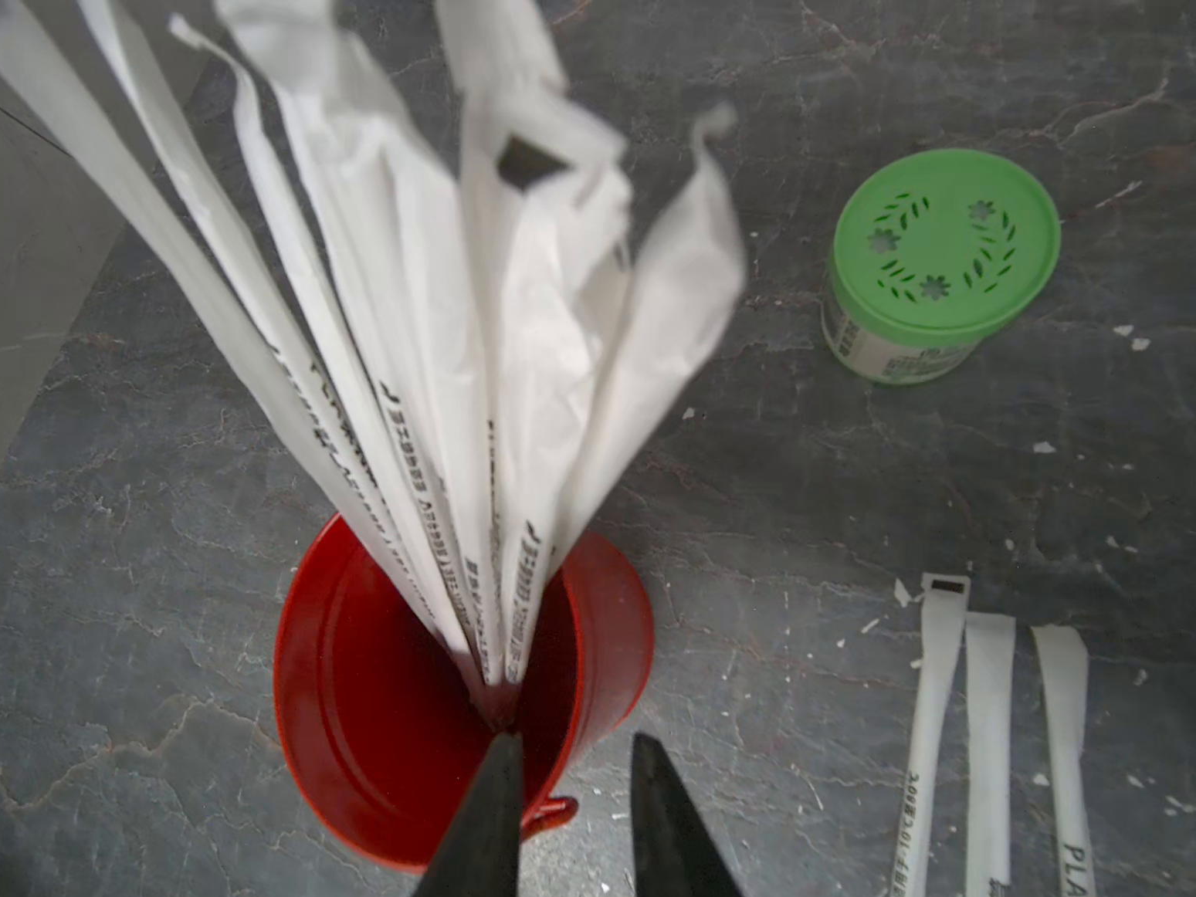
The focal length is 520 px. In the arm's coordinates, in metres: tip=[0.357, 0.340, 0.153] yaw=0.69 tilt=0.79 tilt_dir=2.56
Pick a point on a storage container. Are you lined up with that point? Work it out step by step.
Storage container: pixel (348, 721)
Where the gripper would land if lowered straight down: (675, 683)
Offset right in the image ~ -0.089 m
Offset up in the image ~ -0.004 m
Image right, in the arm's axes = (cos(yaw), sin(yaw)) = (cos(0.69), sin(0.69)) = (0.771, 0.637)
Image up, in the arm's axes = (-sin(yaw), cos(yaw)) = (-0.637, 0.771)
Move = offset right * image right + offset up * image up = -0.089 * (0.771, 0.637) + (-0.004) * (-0.637, 0.771) = (-0.066, -0.060) m
Goal = tip + move = (0.357, 0.340) + (-0.066, -0.060) = (0.291, 0.280) m
Distance to move = sqrt((-0.066)**2 + (-0.060)**2) = 0.089 m
Lined up (within 0.02 m)? 0.089 >= 0.02, so no
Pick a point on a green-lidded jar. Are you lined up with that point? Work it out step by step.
Green-lidded jar: pixel (943, 242)
Where the gripper would land if lowered straight down: (675, 683)
Offset right in the image ~ 0.106 m
Offset up in the image ~ 0.144 m
Image right, in the arm's axes = (cos(yaw), sin(yaw)) = (cos(0.69), sin(0.69)) = (0.771, 0.637)
Image up, in the arm's axes = (-sin(yaw), cos(yaw)) = (-0.637, 0.771)
Move = offset right * image right + offset up * image up = 0.106 * (0.771, 0.637) + 0.144 * (-0.637, 0.771) = (-0.010, 0.179) m
Goal = tip + move = (0.357, 0.340) + (-0.010, 0.179) = (0.347, 0.519) m
Distance to move = sqrt((-0.010)**2 + 0.179**2) = 0.179 m
Lined up (within 0.02 m)? 0.179 >= 0.02, so no
